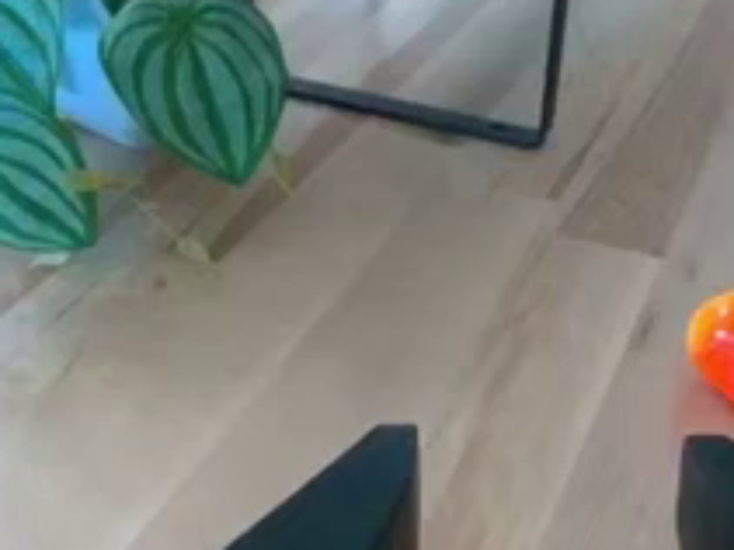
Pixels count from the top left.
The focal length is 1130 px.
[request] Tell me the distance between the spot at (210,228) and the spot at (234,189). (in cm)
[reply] 2.7 centimetres.
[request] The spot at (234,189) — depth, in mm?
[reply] 419 millimetres.
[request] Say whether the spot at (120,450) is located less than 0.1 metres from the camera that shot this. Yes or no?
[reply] No.
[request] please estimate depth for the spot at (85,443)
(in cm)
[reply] 30.6 centimetres.
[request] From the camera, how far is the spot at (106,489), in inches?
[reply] 11.4 inches.
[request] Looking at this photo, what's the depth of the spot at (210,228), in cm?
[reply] 39.8 centimetres.
